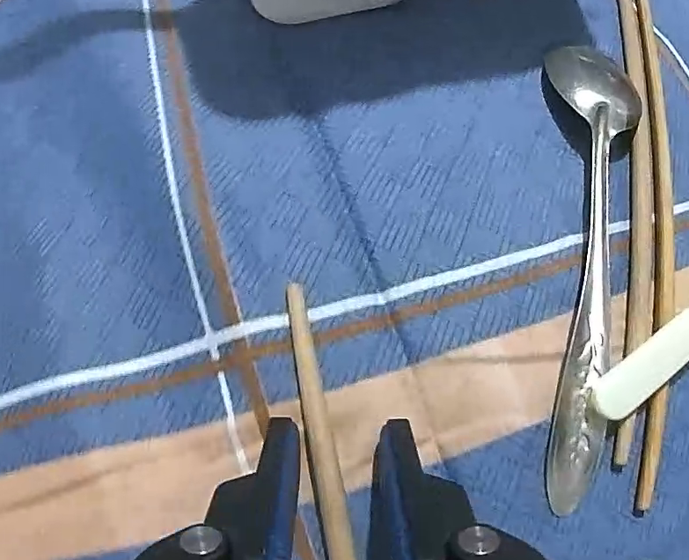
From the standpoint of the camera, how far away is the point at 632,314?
14.6 centimetres

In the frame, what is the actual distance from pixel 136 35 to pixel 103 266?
0.098 meters

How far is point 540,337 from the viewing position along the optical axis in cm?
14.2

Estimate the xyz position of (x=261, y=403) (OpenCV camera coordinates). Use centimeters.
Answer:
(-2.1, 3.1, 13.1)

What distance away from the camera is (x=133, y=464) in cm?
12.2

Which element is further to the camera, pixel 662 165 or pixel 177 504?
pixel 662 165

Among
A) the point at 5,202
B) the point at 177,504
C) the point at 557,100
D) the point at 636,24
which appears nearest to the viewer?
the point at 177,504

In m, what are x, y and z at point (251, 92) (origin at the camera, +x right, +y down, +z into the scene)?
(-0.031, -0.063, 0.171)

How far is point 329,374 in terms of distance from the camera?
0.135 meters

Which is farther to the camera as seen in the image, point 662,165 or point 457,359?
point 662,165

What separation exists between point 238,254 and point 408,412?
0.062 meters

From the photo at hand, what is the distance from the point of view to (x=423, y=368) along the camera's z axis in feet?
0.450

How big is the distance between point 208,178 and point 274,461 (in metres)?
0.090

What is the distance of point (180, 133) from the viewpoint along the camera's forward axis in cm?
16.2

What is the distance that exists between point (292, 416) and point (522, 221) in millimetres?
88

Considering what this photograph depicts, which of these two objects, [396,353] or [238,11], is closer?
[396,353]

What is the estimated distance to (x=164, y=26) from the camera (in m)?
0.183

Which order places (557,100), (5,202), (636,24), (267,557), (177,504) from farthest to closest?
(636,24), (557,100), (5,202), (177,504), (267,557)

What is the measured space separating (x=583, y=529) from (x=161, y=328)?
0.124 metres

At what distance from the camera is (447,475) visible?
0.127m

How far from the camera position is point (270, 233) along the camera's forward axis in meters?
0.150

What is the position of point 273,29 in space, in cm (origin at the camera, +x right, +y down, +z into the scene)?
(-2.6, -9.3, 18.4)
